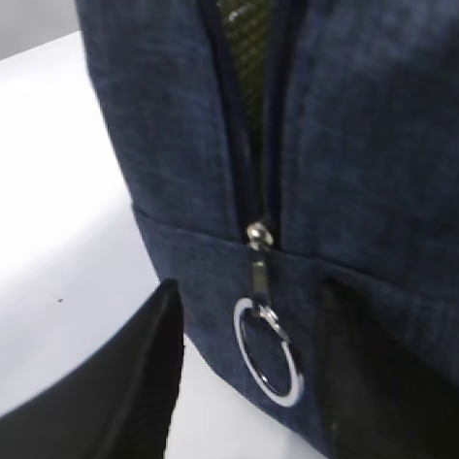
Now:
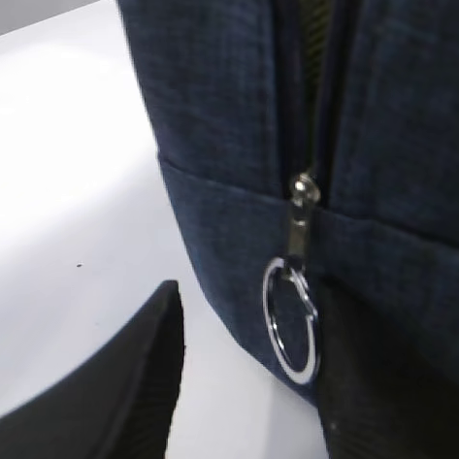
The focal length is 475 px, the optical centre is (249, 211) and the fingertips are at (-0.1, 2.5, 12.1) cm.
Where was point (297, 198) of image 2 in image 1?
[254, 242]
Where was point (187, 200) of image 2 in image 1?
[160, 245]
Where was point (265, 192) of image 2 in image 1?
[227, 238]
